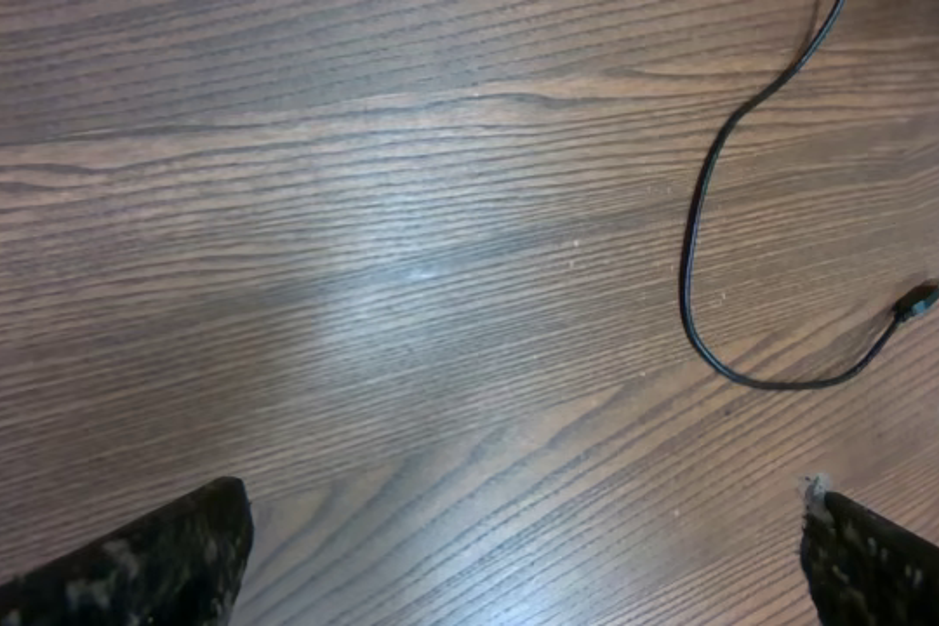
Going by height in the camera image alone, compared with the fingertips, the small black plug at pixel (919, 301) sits higher.
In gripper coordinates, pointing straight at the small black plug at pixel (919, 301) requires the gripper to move down.
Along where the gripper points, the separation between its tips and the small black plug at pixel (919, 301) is 27 centimetres.
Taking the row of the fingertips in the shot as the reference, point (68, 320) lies above it.
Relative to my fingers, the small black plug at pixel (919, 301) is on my right.
